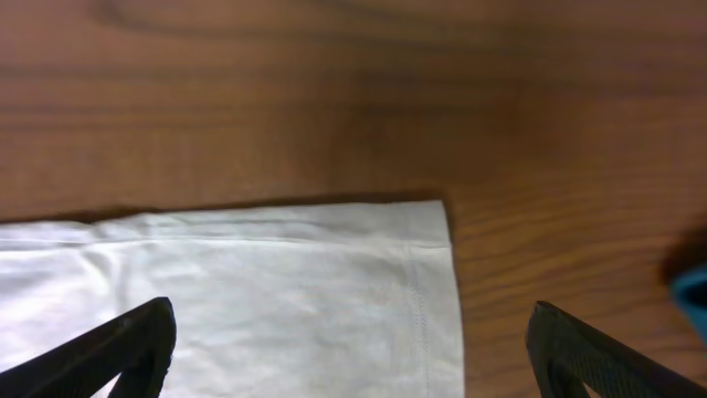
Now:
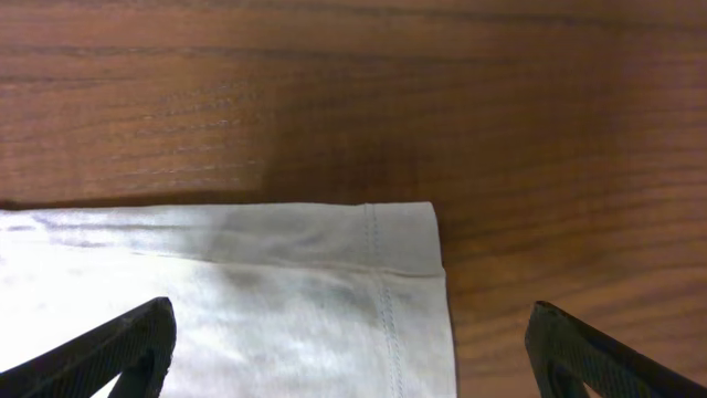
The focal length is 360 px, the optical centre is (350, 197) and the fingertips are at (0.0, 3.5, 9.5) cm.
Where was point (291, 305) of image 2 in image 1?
[348, 272]
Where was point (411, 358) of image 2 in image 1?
[431, 307]
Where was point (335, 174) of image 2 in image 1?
[374, 181]
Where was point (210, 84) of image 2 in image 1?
[289, 128]
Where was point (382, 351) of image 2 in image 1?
[411, 302]
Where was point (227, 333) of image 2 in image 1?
[304, 293]
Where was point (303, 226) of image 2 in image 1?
[354, 218]
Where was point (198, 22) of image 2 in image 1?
[280, 88]
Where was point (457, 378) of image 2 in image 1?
[463, 322]
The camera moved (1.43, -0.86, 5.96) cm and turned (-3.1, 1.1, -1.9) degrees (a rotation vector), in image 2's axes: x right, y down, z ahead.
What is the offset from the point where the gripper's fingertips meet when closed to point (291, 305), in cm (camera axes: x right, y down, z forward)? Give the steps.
In image 1: (348, 272)
Lens distortion: small
Corrected for the turn = (348, 272) rotated by (3.1, -1.1, 1.9) degrees = (339, 252)
Shift in y = 252 - 305 = -53 px
Pixels from centre = 252 - 197 = 55 px
Depth = (focal length · move down - pixels from centre · move ahead) / shift = (360 · (-0.86) - 55 · 5.96) / (-53) = (-309.6 - 327.8) / (-53) = -637.4 / (-53) = 12.0 cm
Right of the camera = (x - centre x) · depth / focal length = (291 - 350) · 12.0 / 360 = -2.0 cm
Down from the camera = (y - centre y) · depth / focal length = (305 - 197) · 12.0 / 360 = 3.6 cm
From the fingertips = (right, down, depth) - fingertips = (-2.0, 3.6, 12.0) - (0.0, 3.5, 9.5) = (-2.0, 0.1, 2.5) cm
Between the fingers? no
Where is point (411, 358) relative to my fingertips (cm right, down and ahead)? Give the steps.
In image 1: (431, 307)
Lens distortion: small
Corrected for the turn = (431, 307) rotated by (3.1, -1.1, 1.9) degrees = (419, 288)
Shift in y = 288 - 358 = -70 px
Pixels from centre = 288 - 197 = 91 px
Depth = (focal length · move down - pixels from centre · move ahead) / shift = (360 · (-0.86) - 91 · 5.96) / (-70) = (-309.6 - 542.36) / (-70) = -851.96 / (-70) = 12.2 cm
Right of the camera = (x - centre x) · depth / focal length = (411 - 350) · 12.2 / 360 = 2.1 cm
Down from the camera = (y - centre y) · depth / focal length = (358 - 197) · 12.2 / 360 = 5.5 cm
From the fingertips = (right, down, depth) - fingertips = (2.1, 5.5, 12.2) - (0.0, 3.5, 9.5) = (2.1, 2.0, 2.7) cm
Between the fingers? no
